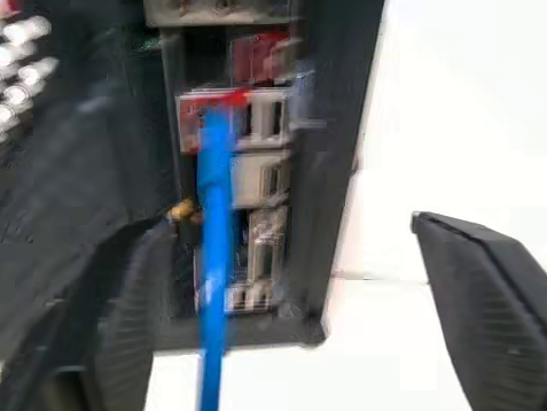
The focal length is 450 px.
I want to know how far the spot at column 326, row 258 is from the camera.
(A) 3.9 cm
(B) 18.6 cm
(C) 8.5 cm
(B) 18.6 cm
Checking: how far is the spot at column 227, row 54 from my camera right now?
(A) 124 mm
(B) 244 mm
(A) 124 mm
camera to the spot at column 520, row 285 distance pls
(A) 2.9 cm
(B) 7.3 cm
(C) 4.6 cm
(B) 7.3 cm
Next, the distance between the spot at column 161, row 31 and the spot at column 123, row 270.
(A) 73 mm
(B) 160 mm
(A) 73 mm
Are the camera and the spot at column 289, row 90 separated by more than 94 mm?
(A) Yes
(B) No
(A) Yes
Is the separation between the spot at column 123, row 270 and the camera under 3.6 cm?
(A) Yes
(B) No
(B) No
